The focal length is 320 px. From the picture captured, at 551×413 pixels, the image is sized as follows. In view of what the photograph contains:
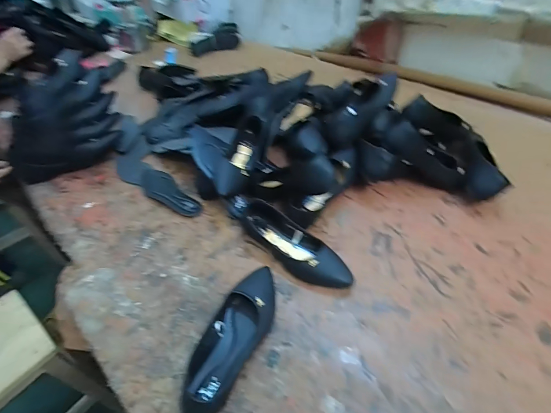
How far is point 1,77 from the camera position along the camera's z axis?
111.3 centimetres

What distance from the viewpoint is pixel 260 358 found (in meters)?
0.477

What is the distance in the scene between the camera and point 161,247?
633 mm

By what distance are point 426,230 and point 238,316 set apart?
419mm

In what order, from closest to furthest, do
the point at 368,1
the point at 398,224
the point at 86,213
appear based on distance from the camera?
1. the point at 398,224
2. the point at 86,213
3. the point at 368,1

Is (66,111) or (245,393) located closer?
(245,393)

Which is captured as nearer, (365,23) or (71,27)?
(365,23)

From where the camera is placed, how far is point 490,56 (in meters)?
0.994

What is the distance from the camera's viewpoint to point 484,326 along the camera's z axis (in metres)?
0.519

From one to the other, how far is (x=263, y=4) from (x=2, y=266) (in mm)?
1557

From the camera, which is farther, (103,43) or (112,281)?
(103,43)

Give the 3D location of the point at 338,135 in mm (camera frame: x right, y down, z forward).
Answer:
(140, -159, 717)

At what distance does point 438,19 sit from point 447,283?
0.851 meters

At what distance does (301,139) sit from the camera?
66.9 centimetres

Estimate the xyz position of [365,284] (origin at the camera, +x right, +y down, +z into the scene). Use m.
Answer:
(0.156, 0.137, 0.564)

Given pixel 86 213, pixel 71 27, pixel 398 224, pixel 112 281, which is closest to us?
pixel 112 281

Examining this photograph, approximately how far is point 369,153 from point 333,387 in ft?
1.503

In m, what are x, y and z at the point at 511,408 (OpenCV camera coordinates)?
(0.313, 0.269, 0.439)

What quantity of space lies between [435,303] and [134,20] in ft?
5.861

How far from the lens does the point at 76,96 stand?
2.708ft

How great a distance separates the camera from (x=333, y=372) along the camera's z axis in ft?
1.537

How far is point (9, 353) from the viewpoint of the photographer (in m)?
0.698

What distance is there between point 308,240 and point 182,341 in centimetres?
28.1
